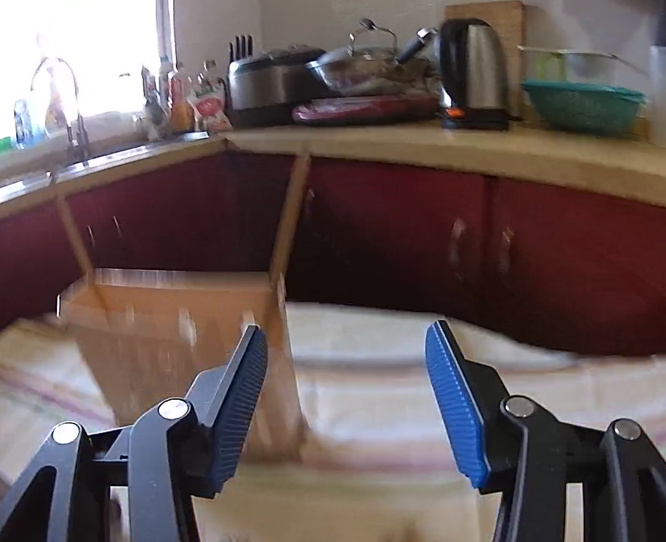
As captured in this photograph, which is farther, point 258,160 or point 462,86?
point 258,160

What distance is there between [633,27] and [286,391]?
1.087 meters

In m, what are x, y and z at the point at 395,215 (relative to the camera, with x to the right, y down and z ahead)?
(0.110, -0.097, 0.662)

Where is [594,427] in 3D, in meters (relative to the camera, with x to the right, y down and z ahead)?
(0.237, 0.149, 0.271)

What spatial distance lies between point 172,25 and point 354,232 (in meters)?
1.248

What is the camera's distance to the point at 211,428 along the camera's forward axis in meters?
0.075

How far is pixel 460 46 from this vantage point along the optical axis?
596mm

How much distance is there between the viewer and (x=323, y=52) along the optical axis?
3.518 feet

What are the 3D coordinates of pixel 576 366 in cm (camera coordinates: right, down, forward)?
(26.5, 11.1, 35.2)

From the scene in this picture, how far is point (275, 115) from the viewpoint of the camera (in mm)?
1029

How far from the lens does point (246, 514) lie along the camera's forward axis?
24.6 centimetres

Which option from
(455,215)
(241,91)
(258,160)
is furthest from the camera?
(241,91)

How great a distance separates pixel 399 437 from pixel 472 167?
39.1 cm

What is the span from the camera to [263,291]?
0.274 meters

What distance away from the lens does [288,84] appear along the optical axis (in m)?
0.997

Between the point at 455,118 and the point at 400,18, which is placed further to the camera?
the point at 400,18

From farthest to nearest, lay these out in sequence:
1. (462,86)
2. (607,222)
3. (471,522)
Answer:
1. (462,86)
2. (607,222)
3. (471,522)

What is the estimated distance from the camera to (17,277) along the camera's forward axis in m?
0.639

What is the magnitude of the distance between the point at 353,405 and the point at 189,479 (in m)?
0.301

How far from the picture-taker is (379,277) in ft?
2.469

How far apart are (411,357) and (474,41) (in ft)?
1.904

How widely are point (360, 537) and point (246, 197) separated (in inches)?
35.57

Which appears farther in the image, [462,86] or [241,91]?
[241,91]
